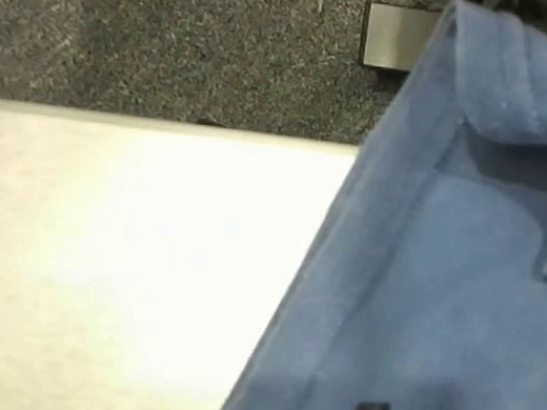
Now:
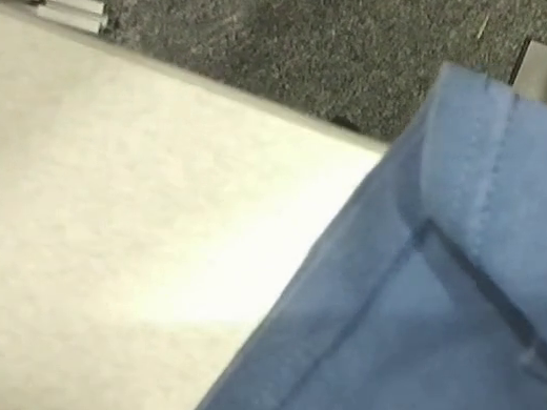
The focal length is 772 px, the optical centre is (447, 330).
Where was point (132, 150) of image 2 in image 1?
[15, 193]
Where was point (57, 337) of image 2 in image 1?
out of view
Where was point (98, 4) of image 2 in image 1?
out of view
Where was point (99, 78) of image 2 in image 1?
out of view
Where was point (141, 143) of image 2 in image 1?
[23, 184]
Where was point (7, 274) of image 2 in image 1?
out of view
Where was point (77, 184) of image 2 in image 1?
out of view
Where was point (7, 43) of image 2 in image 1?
out of view
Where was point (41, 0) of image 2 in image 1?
out of view
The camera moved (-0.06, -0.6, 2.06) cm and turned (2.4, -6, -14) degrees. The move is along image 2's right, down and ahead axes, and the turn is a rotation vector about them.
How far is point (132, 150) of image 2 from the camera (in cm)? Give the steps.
In image 1: (15, 193)
Lens distortion: small
Without the rotation = (15, 193) rotated by (-2.4, 6, 14) degrees = (157, 147)
Parallax in x = 157 − 132 = 25 px
Pixels from centre = 157 − 447 = -290 px
Depth = (focal length × move right − pixels from centre × move ahead) ÷ parallax = (772 × (-0.06) − (-290) × 2.06) ÷ 25 = (-46.32 − (-597.4)) ÷ 25 = 551.08 ÷ 25 = 22.0 cm
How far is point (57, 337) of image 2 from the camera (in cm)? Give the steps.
In image 1: out of view, so can't triangulate
Depth by eye ≈ 21.8 cm
